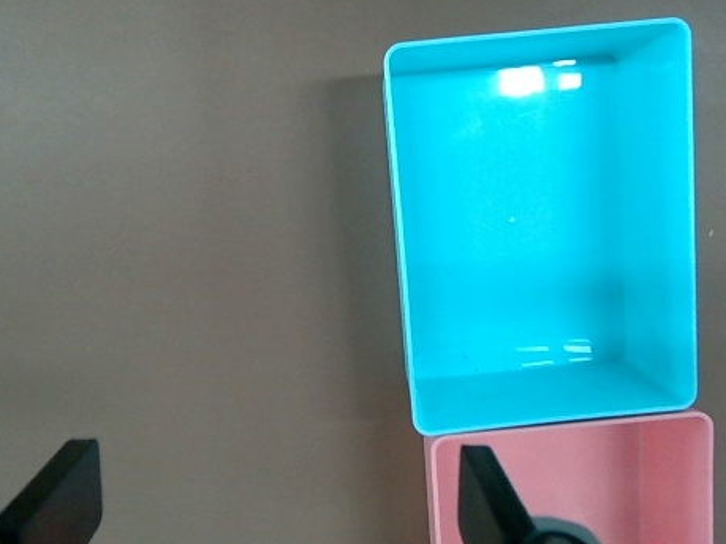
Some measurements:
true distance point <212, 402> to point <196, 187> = 21.4 centimetres
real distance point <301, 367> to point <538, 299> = 24.3 centimetres
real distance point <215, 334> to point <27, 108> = 28.1 centimetres
